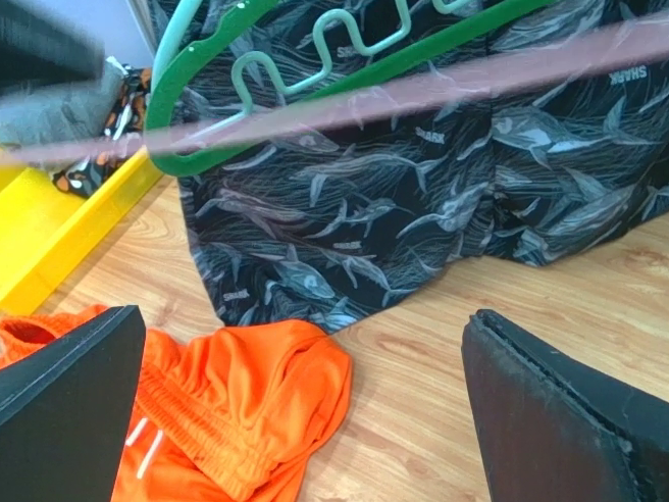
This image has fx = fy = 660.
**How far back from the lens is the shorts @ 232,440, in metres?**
0.553

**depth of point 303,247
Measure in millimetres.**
634

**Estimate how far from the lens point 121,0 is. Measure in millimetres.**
1001

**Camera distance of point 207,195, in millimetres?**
581

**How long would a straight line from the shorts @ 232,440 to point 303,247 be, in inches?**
7.5

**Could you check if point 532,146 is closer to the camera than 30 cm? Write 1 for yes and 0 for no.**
0

